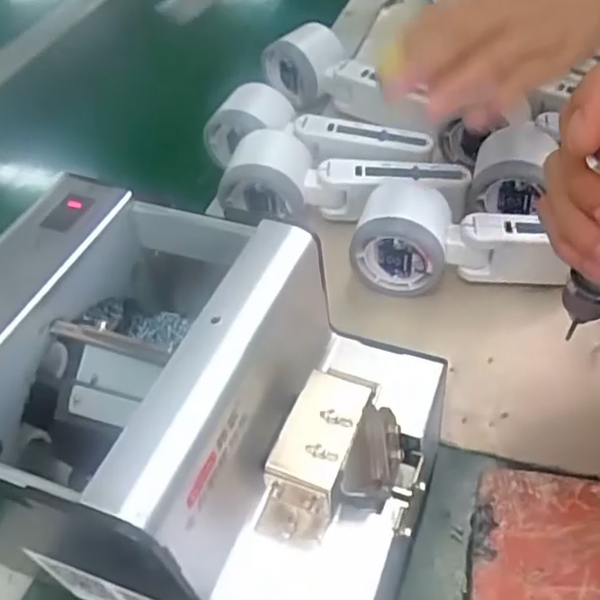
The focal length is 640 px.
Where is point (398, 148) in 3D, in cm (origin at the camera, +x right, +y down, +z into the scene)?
(7.0, -10.7, 44.4)

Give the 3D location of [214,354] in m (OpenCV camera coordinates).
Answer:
(-0.028, 0.018, 0.217)

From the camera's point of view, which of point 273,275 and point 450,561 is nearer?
point 273,275

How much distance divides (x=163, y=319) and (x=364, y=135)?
0.733 feet

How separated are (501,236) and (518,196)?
50 mm

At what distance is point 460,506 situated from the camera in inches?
12.46

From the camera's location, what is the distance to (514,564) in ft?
0.857

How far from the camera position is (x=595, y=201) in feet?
0.742

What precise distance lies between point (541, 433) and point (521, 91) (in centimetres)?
18.4

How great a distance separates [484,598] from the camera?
10.05 inches

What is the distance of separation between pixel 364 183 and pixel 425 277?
3.07 inches

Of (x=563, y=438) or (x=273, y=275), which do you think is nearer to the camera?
(x=273, y=275)

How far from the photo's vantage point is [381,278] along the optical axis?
403mm

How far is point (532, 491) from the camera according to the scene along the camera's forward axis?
0.913ft

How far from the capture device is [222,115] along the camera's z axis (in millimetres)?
461

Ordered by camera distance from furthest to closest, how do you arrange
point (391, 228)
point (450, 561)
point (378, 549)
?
point (391, 228)
point (450, 561)
point (378, 549)

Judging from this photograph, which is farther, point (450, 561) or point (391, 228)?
point (391, 228)

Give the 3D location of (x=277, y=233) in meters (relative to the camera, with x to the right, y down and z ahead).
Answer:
(-0.008, -0.026, 0.247)

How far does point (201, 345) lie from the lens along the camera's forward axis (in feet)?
0.710

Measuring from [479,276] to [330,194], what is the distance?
4.51 inches

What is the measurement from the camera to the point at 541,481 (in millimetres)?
280

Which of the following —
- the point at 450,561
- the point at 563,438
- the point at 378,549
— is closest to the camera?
the point at 378,549

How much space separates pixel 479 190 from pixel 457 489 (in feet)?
0.640
